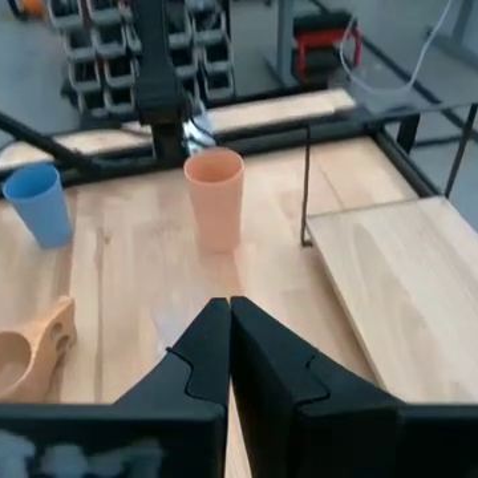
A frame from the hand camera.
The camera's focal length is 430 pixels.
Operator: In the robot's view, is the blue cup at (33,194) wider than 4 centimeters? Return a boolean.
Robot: true
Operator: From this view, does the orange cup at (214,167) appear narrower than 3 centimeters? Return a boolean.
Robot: false
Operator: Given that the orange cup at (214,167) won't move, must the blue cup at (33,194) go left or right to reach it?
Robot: right
